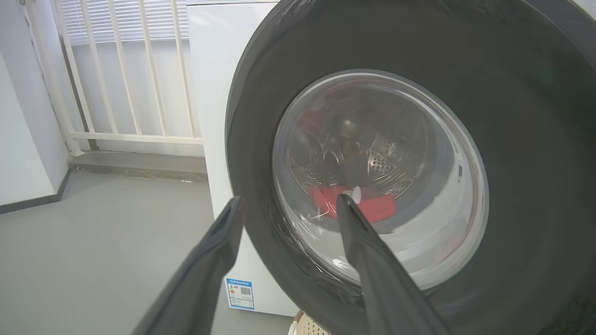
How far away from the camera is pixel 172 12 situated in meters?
1.085

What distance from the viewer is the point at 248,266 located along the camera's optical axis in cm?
54.4

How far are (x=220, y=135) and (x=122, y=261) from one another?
2.387 feet

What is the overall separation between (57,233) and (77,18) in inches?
45.47

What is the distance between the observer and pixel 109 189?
1.298 metres

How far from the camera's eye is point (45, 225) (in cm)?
96.8

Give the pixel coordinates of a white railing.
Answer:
(125, 69)

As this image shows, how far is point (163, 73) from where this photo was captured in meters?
1.232

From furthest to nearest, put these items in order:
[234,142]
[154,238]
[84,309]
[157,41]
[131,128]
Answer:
[131,128] > [157,41] > [154,238] > [84,309] > [234,142]

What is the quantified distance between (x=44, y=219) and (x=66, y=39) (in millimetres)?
1022

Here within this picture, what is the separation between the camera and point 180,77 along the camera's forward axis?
4.027 ft

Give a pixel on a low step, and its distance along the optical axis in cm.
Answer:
(139, 163), 146.8 cm

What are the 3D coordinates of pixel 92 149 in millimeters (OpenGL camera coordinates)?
(-1520, 221, -1631)

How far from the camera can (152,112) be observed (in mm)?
1349

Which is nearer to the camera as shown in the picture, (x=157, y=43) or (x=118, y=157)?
(x=157, y=43)

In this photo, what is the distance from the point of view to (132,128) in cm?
141.0

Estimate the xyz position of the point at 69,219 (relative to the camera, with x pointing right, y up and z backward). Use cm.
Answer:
(-107.1, -19.0, -102.1)

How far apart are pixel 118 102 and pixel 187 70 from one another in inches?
21.45

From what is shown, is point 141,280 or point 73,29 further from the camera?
point 73,29
